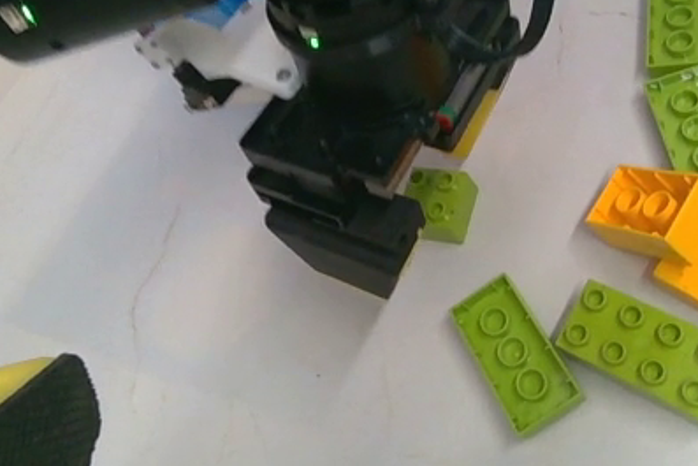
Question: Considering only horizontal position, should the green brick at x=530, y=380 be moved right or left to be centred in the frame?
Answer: left

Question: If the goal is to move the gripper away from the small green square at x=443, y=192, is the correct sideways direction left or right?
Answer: left

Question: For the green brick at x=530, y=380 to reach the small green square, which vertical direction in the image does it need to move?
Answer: up

